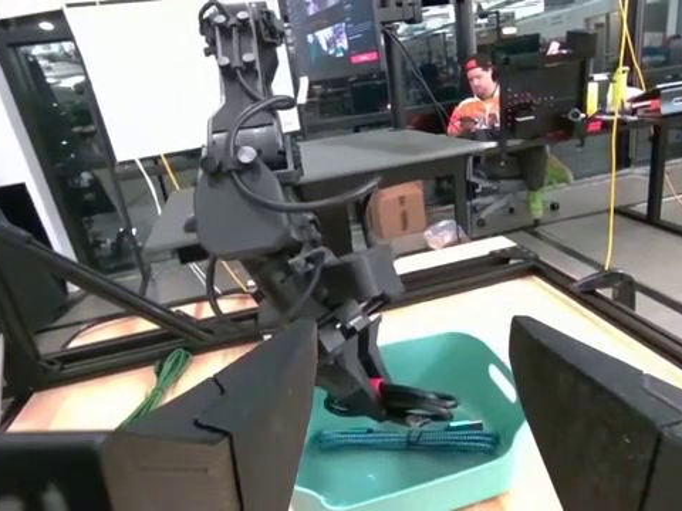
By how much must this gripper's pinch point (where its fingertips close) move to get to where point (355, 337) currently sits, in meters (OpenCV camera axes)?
(-0.007, 0.042, 0.236)

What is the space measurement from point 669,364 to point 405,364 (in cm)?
28.2

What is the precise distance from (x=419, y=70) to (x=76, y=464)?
146.33 inches

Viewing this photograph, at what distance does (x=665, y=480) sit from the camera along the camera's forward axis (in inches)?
2.14

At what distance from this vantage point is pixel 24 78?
3.099 meters

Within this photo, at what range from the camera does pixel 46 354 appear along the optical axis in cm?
66.1

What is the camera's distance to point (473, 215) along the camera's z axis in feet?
11.118

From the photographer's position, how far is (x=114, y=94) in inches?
107.10

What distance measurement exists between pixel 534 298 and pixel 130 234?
3.273 m

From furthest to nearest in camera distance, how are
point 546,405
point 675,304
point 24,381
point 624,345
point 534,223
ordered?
point 534,223
point 675,304
point 24,381
point 624,345
point 546,405

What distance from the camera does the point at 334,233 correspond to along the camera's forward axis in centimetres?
104.7

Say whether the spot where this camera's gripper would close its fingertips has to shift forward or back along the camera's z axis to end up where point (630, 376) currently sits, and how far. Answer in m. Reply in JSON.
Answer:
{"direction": "back", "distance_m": 0.038}

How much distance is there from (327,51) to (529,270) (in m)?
0.782

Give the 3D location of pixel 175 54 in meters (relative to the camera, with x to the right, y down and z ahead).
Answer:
(-0.947, -1.159, 2.718)

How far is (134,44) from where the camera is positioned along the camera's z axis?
2.661 metres

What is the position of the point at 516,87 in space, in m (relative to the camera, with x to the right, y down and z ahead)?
(0.829, -0.794, 2.105)

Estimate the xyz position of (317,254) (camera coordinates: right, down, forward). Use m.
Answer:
(-0.017, -0.001, 0.355)

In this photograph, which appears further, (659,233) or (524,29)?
(524,29)

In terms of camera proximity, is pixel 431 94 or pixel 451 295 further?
pixel 431 94

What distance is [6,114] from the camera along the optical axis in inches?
111.83

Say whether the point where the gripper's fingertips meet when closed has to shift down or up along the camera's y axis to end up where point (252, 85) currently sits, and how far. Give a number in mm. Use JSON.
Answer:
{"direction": "up", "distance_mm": 141}

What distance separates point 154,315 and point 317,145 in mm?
919

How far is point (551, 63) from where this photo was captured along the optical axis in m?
2.109

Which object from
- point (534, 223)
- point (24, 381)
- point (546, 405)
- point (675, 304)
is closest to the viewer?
point (546, 405)

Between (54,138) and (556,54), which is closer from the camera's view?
(556,54)

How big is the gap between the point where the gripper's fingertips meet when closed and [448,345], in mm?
361

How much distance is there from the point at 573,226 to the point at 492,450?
3099mm
